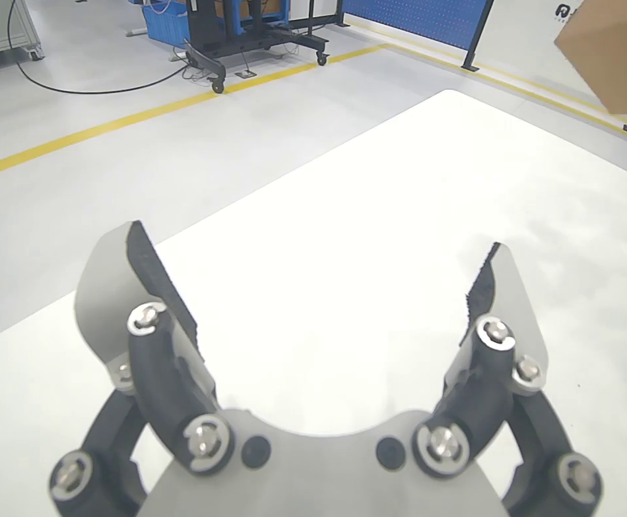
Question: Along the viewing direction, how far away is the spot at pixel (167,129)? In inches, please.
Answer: 63.0 in.

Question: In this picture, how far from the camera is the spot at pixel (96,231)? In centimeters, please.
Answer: 113.4 cm.

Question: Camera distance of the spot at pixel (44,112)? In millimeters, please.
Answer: 1618 mm.

